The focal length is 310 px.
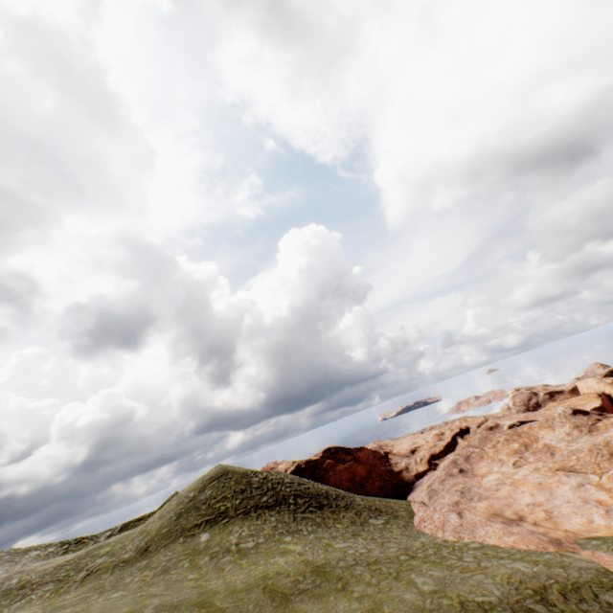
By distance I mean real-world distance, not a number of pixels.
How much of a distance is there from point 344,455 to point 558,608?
37.9 m

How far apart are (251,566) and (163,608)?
666 cm

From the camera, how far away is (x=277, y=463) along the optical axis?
180 ft

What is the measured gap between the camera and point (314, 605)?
45.0ft

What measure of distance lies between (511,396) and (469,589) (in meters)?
80.1

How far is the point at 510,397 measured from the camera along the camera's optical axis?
7906 centimetres

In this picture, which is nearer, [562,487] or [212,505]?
[562,487]

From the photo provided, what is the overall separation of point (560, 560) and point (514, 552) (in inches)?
102

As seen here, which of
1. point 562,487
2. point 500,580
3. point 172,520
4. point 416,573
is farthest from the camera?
point 172,520

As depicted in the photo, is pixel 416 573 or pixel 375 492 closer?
pixel 416 573

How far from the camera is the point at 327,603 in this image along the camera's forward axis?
13.8 meters

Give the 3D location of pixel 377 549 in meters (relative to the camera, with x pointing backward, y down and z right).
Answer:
(-21.31, 16.88, 4.96)

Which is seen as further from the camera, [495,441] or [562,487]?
[495,441]

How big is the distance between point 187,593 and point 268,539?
9451 millimetres

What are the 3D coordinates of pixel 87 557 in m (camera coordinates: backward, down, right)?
(-26.64, 21.85, -19.02)

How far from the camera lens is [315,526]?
27.0m

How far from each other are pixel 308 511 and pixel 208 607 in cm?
1583

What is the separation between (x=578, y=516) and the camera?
21109 millimetres

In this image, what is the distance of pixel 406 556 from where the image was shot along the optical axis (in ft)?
63.6

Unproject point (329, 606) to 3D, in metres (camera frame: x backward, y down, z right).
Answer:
(-13.51, 13.23, 0.99)

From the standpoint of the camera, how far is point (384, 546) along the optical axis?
22.0 m

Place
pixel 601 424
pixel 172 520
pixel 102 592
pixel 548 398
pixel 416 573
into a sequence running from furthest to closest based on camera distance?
pixel 548 398, pixel 601 424, pixel 172 520, pixel 102 592, pixel 416 573

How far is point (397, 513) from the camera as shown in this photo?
102ft
